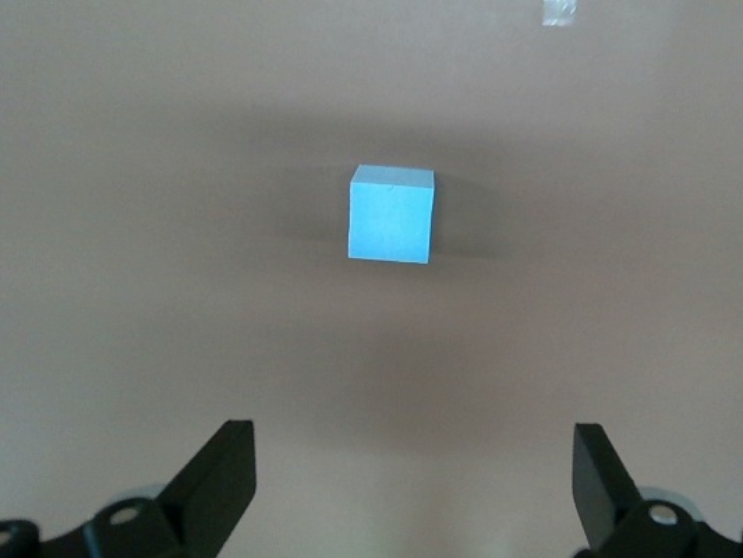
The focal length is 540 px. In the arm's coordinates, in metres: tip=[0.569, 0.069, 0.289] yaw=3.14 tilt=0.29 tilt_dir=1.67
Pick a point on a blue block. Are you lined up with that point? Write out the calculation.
Blue block: pixel (392, 198)
Where the gripper would land: (424, 189)
Offset right in the image ≈ -0.024 m
Offset up in the image ≈ -0.006 m
Image right, in the arm's axes = (cos(yaw), sin(yaw)) = (cos(3.14), sin(3.14)) = (-1.000, 0.002)
Image up, in the arm's axes = (-sin(yaw), cos(yaw)) = (-0.002, -1.000)
Move = offset right × image right + offset up × image up = -0.024 × (-1.000, 0.002) + (-0.006) × (-0.002, -1.000) = (0.024, 0.006) m
Target = tip + move = (0.569, 0.069) + (0.024, 0.006) = (0.593, 0.075) m
Distance to move = √(0.024² + 0.006²) = 0.025 m
Lined up (within 0.02 m)? 0.025 ≥ 0.02, so no
